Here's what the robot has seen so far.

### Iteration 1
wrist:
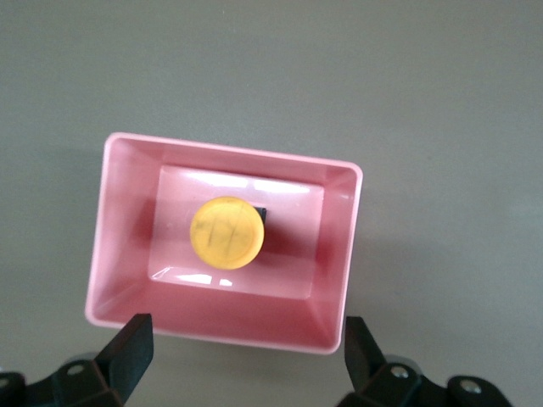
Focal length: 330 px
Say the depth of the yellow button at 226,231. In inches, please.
Approximately 6.7 inches
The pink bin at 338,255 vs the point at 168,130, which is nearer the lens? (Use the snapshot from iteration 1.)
The pink bin at 338,255

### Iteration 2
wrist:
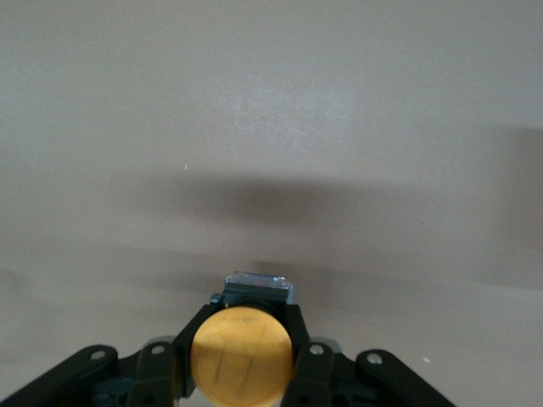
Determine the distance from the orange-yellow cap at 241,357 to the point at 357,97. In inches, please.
Approximately 6.9 inches
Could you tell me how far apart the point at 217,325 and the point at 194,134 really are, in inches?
Approximately 5.7 inches

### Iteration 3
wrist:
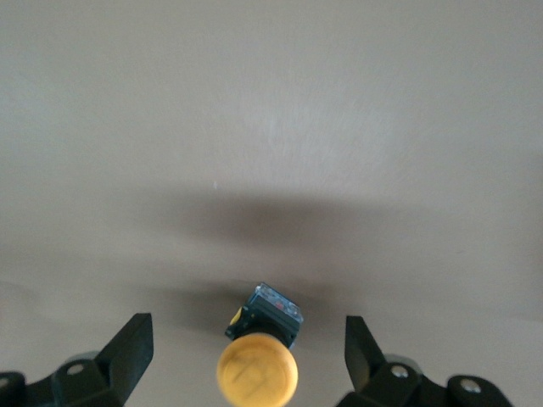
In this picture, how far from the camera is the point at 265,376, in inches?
Approximately 6.0 inches
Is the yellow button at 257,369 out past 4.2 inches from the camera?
Yes
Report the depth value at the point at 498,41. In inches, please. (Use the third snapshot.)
Approximately 8.1 inches
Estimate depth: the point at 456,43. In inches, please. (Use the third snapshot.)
Approximately 8.1 inches
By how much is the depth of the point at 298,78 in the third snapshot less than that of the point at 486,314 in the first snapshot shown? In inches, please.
1.6 inches
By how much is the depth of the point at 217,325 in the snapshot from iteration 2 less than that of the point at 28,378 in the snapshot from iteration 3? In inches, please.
4.9 inches
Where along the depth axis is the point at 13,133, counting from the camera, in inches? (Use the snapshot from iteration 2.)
Approximately 9.2 inches
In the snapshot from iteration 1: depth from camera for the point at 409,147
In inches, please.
Approximately 9.9 inches
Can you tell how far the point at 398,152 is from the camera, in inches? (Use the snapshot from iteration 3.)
Approximately 8.5 inches
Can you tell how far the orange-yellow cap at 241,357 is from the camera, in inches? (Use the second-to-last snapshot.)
Approximately 4.6 inches
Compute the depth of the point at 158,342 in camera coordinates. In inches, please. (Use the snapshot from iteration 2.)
Approximately 4.8 inches
